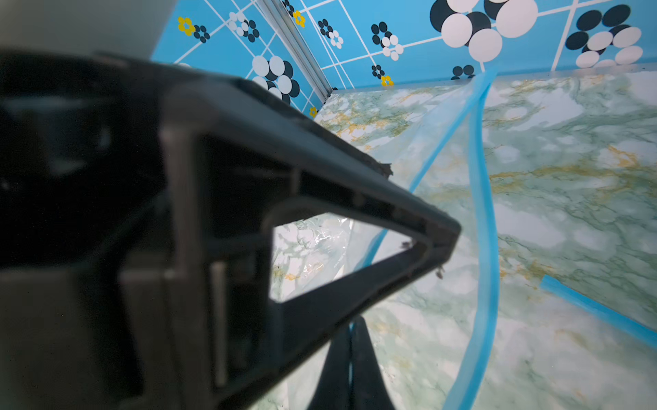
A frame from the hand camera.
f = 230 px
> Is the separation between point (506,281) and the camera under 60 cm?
Yes.
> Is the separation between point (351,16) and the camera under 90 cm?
Yes.
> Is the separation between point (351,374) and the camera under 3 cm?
No.
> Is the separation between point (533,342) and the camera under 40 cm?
Yes.
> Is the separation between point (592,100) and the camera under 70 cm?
Yes.
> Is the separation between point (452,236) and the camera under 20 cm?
Yes.
